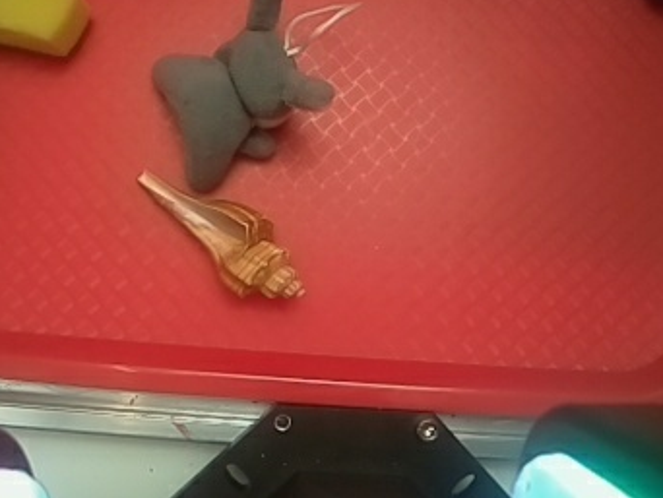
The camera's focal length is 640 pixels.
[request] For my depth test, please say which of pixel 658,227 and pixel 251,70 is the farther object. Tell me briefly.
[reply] Depth comparison of pixel 658,227 and pixel 251,70: the farther is pixel 658,227.
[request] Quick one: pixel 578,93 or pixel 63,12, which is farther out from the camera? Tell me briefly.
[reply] Of pixel 63,12 and pixel 578,93, the one with the larger depth is pixel 578,93.
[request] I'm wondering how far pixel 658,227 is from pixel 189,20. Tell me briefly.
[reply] Pixel 189,20 and pixel 658,227 are 9.3 inches apart.
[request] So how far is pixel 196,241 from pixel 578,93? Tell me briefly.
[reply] In the real scene, pixel 196,241 and pixel 578,93 are separated by 7.4 inches, point to point.
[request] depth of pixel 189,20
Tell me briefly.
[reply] Pixel 189,20 is at a depth of 11.4 inches.
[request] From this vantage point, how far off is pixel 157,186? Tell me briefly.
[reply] Pixel 157,186 is at a depth of 11.0 inches.
